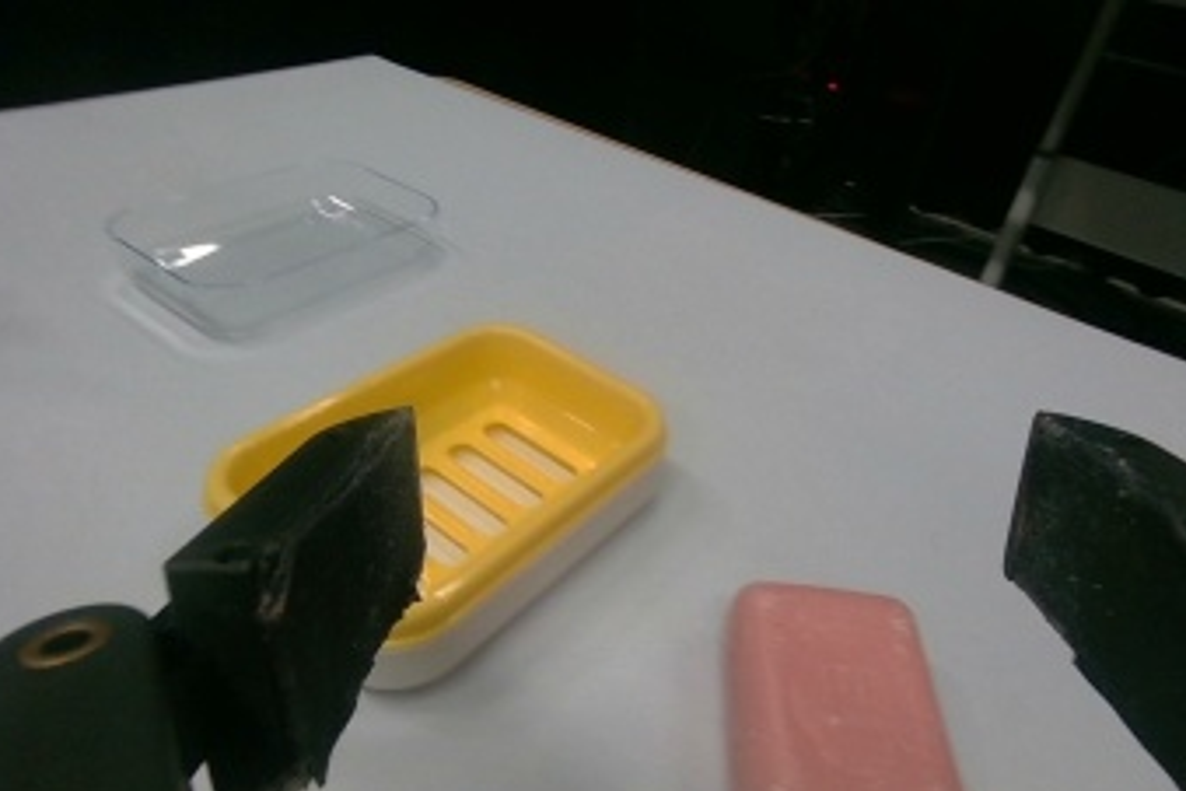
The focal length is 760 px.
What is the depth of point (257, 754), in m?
0.065
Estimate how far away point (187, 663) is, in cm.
6.1
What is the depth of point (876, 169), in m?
1.821
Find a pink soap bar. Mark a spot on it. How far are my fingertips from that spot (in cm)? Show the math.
Where the fingertips would meet: pixel (699, 463), depth ≈ 11.2 cm
Pink soap bar: pixel (844, 729), depth ≈ 18.3 cm
Ahead = object depth - fingertip depth = 18.3 - 11.2 = 7.1 cm
Right of the fingertips ≈ 4.1 cm
Down from the fingertips ≈ 6.9 cm
Distance = √(ahead² + right² + down²) = √(7.1² + 4.1² + 6.9²) = 10.7 cm
